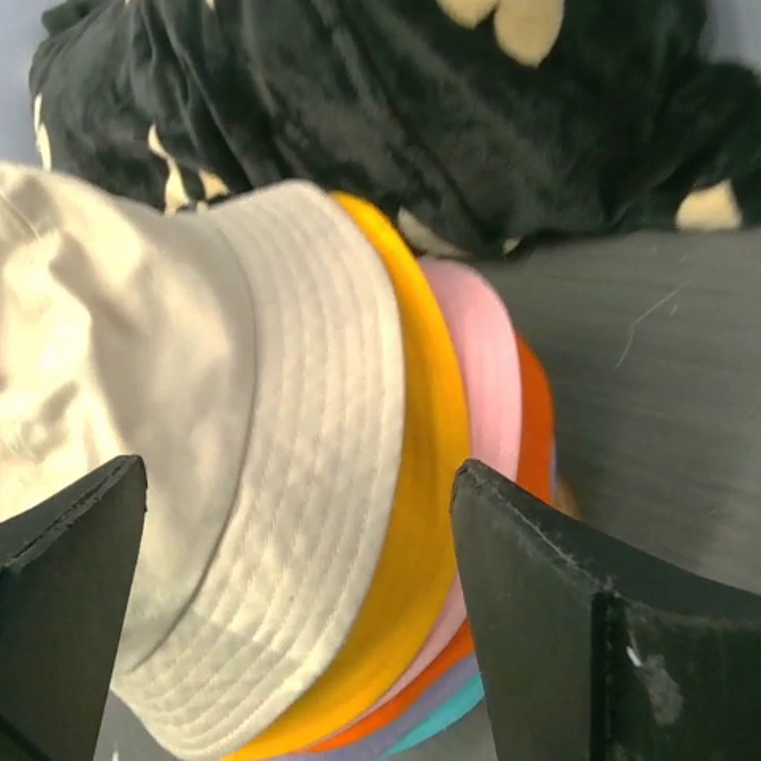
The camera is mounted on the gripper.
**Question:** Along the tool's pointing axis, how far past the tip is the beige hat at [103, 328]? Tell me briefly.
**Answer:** About 67 mm along the axis.

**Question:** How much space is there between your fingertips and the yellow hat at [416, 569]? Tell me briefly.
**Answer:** Looks like 98 mm.

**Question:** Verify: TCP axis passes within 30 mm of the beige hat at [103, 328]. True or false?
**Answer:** false

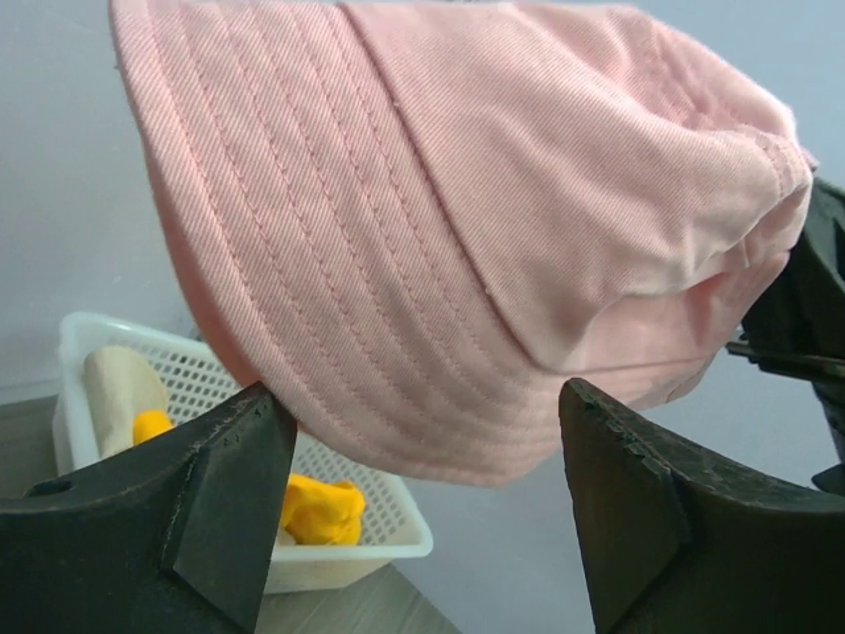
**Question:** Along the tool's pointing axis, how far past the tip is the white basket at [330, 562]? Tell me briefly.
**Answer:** About 67 mm along the axis.

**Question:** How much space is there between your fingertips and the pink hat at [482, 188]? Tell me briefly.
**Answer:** Looks like 54 mm.

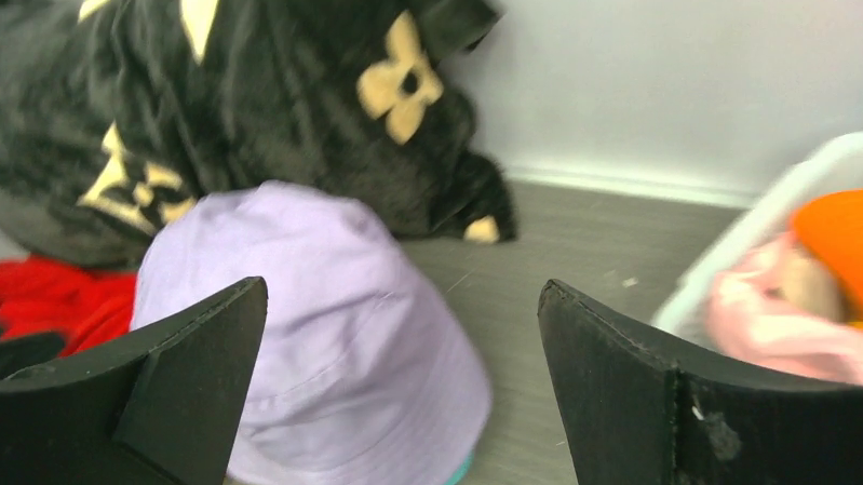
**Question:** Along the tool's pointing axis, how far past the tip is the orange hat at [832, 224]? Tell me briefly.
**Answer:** About 120 mm along the axis.

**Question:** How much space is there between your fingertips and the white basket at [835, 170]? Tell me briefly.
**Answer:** Looks like 379 mm.

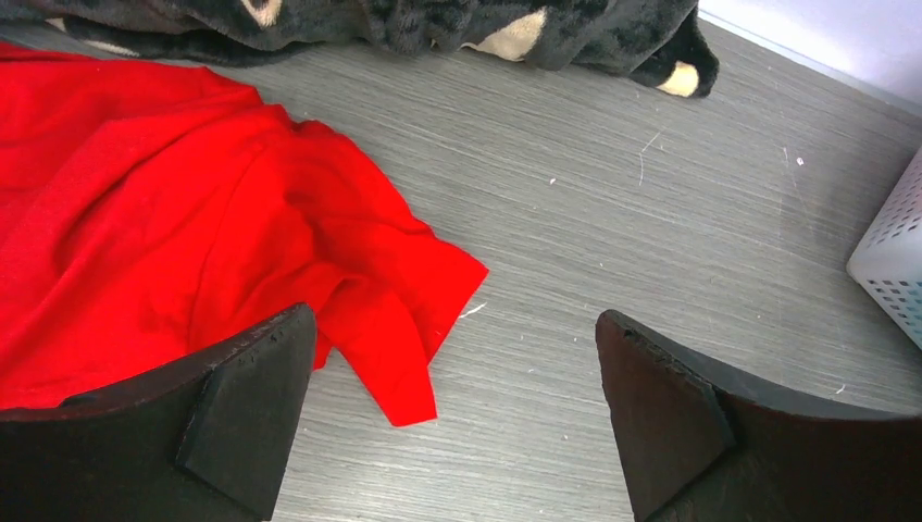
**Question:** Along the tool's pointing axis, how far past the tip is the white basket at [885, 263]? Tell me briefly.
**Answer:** About 166 mm along the axis.

